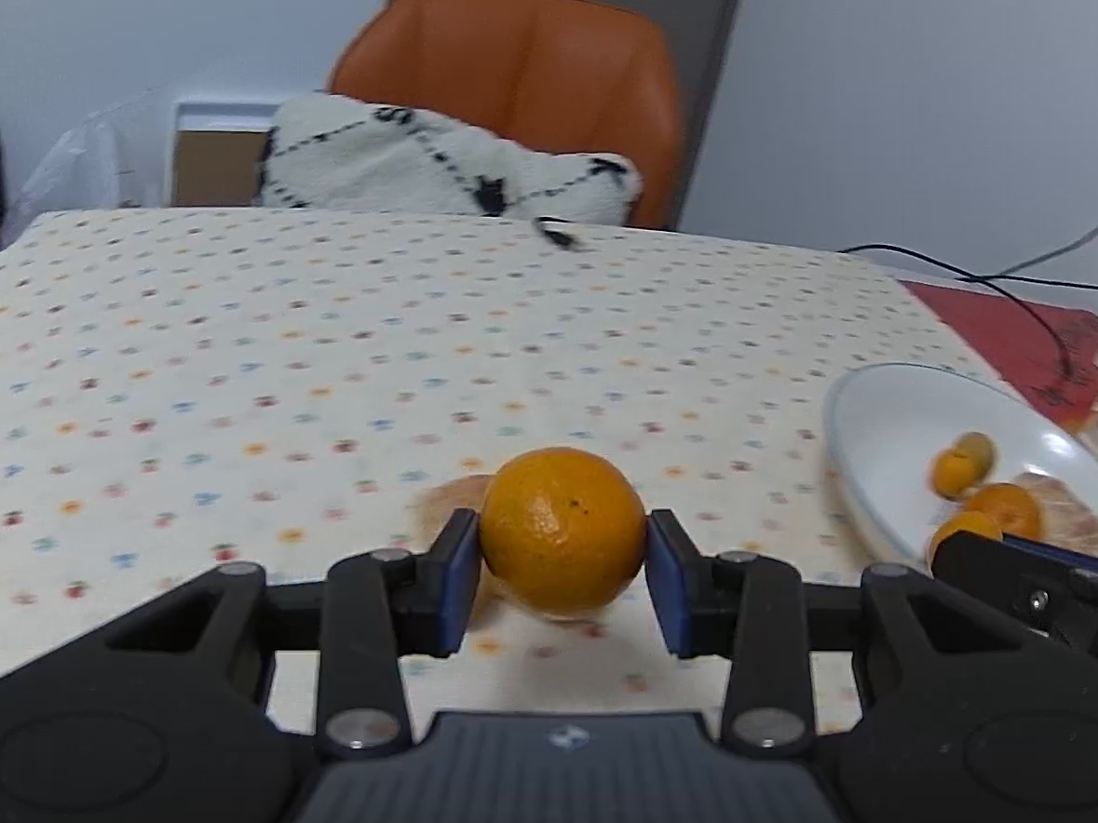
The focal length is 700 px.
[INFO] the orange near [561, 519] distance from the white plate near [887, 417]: 25.8 cm
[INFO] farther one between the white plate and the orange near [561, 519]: The white plate
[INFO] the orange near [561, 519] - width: 3.4 cm
